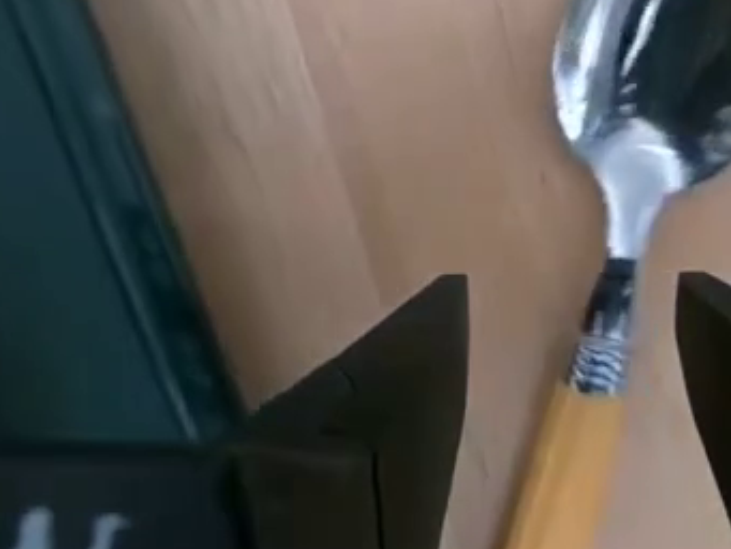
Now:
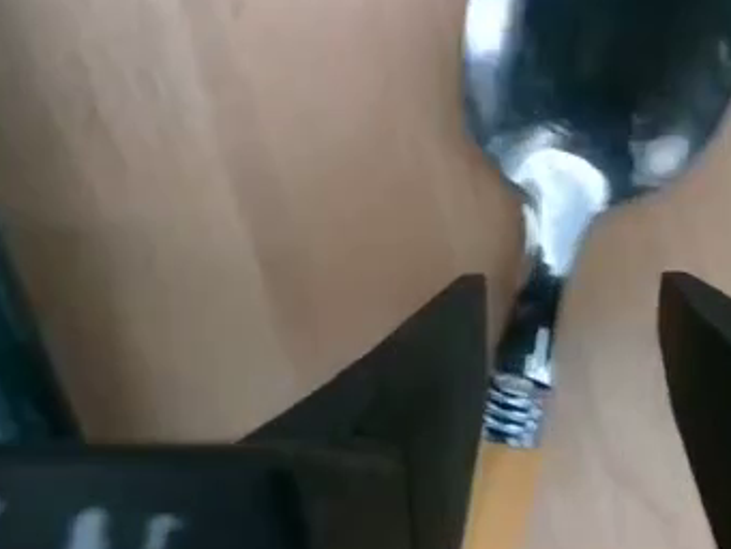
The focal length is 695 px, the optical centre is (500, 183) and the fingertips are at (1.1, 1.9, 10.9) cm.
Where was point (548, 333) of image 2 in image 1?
[627, 303]
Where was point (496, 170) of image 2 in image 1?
[582, 161]
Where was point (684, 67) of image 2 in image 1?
out of view
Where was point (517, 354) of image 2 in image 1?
[601, 319]
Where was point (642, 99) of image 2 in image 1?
[704, 99]
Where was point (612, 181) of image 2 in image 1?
[681, 169]
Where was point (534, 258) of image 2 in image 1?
[615, 237]
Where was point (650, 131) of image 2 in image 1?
[712, 127]
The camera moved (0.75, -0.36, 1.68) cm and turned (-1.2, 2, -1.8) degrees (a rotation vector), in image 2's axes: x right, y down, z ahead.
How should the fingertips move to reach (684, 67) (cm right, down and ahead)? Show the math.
In image 1: out of view, so can't triangulate
Depth by eye: about 9.1 cm
Right of the camera = (x - centre x) * depth / focal length = (684 - 500) * 9.1 / 695 = 2.4 cm
Down from the camera = (y - centre y) * depth / focal length = (67 - 183) * 9.1 / 695 = -1.5 cm
Offset = (right, down, depth) - fingertips = (2.4, -1.5, 9.1) - (1.1, 1.9, 10.9) = (1.3, -3.4, -1.8) cm
If I closed now, would that point be between the fingertips? no
